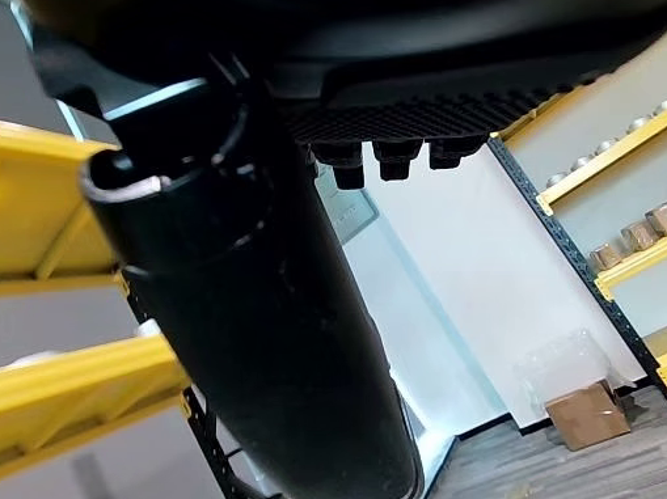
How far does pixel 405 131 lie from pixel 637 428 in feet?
5.349

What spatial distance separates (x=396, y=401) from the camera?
69mm

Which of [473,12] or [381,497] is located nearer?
[473,12]

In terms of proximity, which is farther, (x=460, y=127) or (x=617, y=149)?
(x=617, y=149)

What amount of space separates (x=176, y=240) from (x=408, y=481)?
6.1 cm

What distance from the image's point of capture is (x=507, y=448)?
161.1cm

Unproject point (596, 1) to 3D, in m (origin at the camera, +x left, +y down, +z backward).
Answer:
(-0.028, -0.026, -0.042)

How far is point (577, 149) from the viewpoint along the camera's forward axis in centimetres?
173.8

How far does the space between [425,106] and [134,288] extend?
1.83 inches

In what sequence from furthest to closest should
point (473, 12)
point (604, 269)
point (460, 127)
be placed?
point (604, 269) > point (460, 127) > point (473, 12)

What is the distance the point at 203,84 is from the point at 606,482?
150.0 cm

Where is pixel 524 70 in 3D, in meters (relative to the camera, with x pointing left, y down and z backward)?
(-0.023, -0.022, -0.049)

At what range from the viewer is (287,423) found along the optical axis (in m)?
0.060

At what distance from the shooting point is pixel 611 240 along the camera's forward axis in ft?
5.364

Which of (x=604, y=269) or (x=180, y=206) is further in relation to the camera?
(x=604, y=269)

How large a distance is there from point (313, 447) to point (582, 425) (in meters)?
1.688

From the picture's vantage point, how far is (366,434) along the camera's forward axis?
64mm

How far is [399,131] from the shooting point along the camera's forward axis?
0.214ft

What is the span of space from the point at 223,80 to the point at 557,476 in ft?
5.331

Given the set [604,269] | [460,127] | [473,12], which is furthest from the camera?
[604,269]

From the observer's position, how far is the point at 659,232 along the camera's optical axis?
148.8 cm

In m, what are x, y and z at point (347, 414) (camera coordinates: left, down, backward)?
(-0.002, 0.026, -0.061)

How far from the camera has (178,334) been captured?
5.4 centimetres
